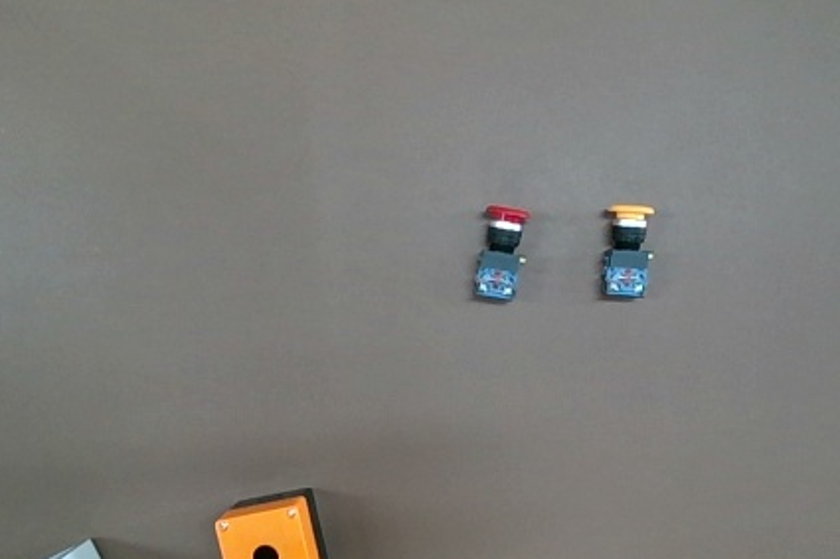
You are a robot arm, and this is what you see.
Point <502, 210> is 2 cm above the table.
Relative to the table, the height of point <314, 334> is 0 cm.
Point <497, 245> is 2 cm above the table.
